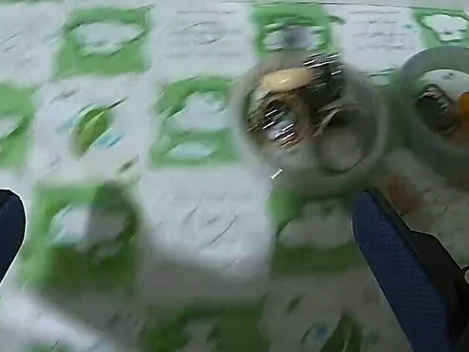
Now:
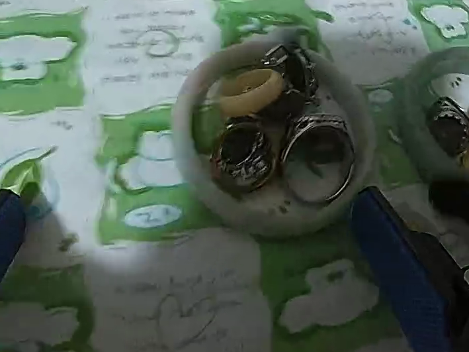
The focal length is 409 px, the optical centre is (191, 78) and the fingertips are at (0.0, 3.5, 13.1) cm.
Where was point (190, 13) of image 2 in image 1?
[231, 13]
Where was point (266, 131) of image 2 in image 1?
[295, 107]
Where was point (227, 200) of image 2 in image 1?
[251, 146]
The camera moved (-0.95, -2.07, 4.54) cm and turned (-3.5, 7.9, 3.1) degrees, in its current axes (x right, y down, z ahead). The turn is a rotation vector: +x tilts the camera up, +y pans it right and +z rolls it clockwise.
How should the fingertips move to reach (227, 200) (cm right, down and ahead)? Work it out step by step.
Same point in image 1: (251, 146)
Lens distortion: small
Corrected for the turn = (251, 146) rotated by (3.5, -7.9, -3.1) degrees = (197, 118)
Disparity in y = 118 - 200 = -82 px
Pixels from centre = 118 - 78 = 40 px
Depth = (focal length * move down - pixels from centre * move ahead) / disparity = (409 * (-2.07) - 40 * 4.54) / (-82) = (-846.63 - 181.6) / (-82) = -1028.23 / (-82) = 12.5 cm
Right of the camera: about 1.2 cm
Down from the camera: about 3.9 cm
From the fingertips = (right, down, depth) - fingertips = (1.2, 3.9, 12.5) - (0.0, 3.5, 13.1) = (1.2, 0.4, -0.6) cm
Between the fingers? yes
